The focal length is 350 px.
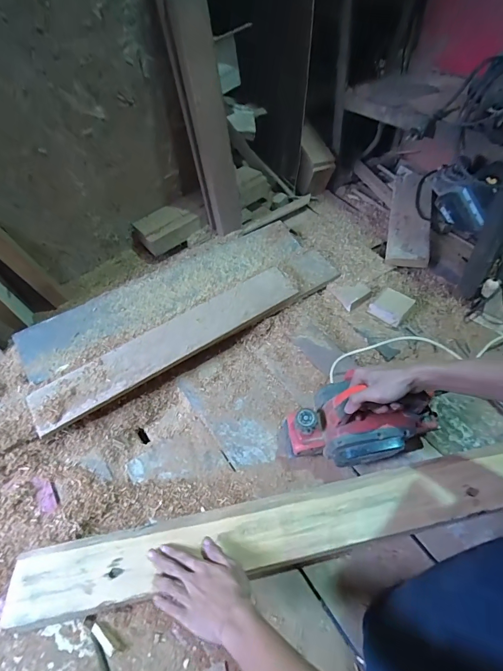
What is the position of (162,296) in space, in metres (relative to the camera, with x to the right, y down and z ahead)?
(-0.223, -0.098, 0.865)

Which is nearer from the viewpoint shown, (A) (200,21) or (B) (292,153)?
(A) (200,21)

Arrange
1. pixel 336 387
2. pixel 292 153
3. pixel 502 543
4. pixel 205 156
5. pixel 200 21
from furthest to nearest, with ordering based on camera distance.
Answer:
1. pixel 292 153
2. pixel 205 156
3. pixel 200 21
4. pixel 336 387
5. pixel 502 543

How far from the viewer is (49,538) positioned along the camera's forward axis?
0.60m

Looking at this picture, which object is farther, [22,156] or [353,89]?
[353,89]

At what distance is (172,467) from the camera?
685 mm

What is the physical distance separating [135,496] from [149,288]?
477 mm

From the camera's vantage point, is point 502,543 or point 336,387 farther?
point 336,387

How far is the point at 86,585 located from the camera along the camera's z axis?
0.51 m

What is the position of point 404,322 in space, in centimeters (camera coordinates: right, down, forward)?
(37.3, -3.3, 85.5)

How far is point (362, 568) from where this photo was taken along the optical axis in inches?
22.86

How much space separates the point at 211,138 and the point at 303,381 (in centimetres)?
65.3

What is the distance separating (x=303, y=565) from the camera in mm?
579

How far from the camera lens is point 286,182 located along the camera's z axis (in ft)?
3.88

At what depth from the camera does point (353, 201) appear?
1136mm

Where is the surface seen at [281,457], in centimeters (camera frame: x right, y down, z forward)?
(5.9, 24.5, 69.6)

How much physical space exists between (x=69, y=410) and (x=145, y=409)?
0.15m

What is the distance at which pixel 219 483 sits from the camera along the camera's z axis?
0.67 meters

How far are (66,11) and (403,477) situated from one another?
3.411ft

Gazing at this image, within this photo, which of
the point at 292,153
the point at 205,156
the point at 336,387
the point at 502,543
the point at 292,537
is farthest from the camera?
the point at 292,153

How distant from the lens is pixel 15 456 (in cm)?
67.8

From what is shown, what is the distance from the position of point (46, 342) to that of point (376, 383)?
0.71 m

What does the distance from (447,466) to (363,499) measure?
6.50 inches
